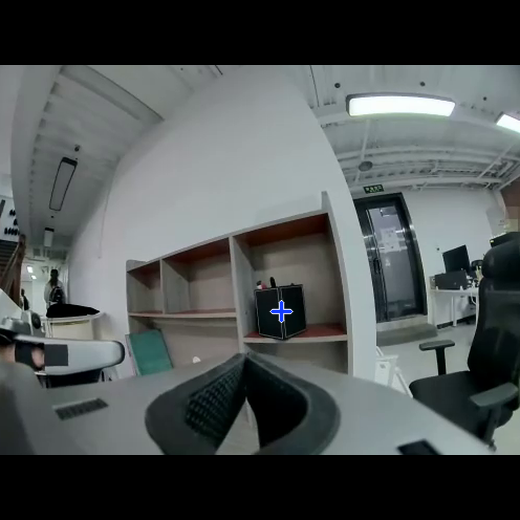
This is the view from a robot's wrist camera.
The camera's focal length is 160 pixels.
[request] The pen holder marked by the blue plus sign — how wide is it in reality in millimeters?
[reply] about 116 millimetres
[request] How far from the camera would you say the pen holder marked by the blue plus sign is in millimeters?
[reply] about 325 millimetres
